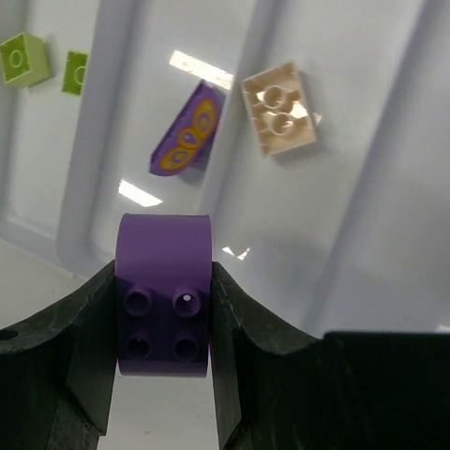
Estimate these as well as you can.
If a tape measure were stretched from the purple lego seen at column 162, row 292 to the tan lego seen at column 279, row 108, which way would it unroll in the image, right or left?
right
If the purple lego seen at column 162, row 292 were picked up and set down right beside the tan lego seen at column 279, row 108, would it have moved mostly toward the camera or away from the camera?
away from the camera
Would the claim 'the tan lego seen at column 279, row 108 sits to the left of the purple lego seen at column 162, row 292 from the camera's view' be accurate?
no
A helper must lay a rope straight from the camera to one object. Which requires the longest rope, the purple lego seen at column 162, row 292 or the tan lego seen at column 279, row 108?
the tan lego
